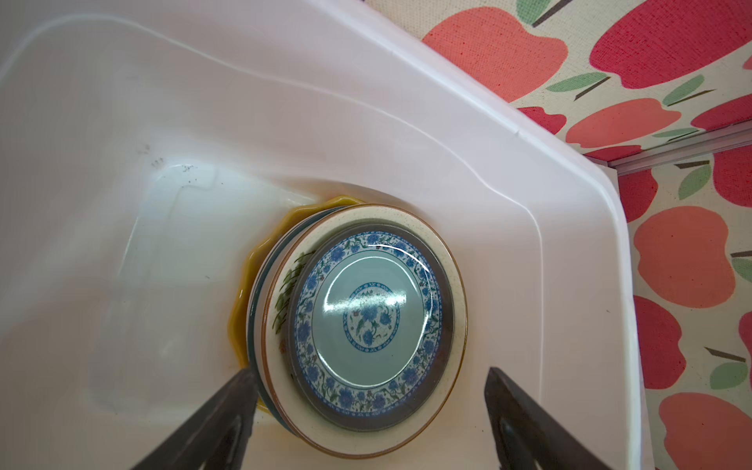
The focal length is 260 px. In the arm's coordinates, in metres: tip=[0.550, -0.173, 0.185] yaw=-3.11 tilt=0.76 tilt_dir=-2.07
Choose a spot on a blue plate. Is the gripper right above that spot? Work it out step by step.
Blue plate: pixel (366, 313)
Spot straight below the gripper: (301, 330)
Gap right in the image ≈ 0.055 m
Gap up in the image ≈ 0.007 m
Image right, in the arm's axes = (cos(yaw), sin(yaw)) = (cos(-3.11), sin(-3.11)) = (-1.000, -0.032)
Image up, in the arm's axes = (-sin(yaw), cos(yaw)) = (0.032, -1.000)
Move = gap right × image right + gap up × image up = 0.055 × (-1.000, -0.032) + 0.007 × (0.032, -1.000) = (-0.055, -0.009) m
Goal = tip + move = (0.550, -0.173) + (-0.055, -0.009) = (0.495, -0.182) m
Length of the move = √((-0.055)² + (-0.009)²) = 0.056 m
Lined up (within 0.02 m)? 0.056 ≥ 0.02, so no
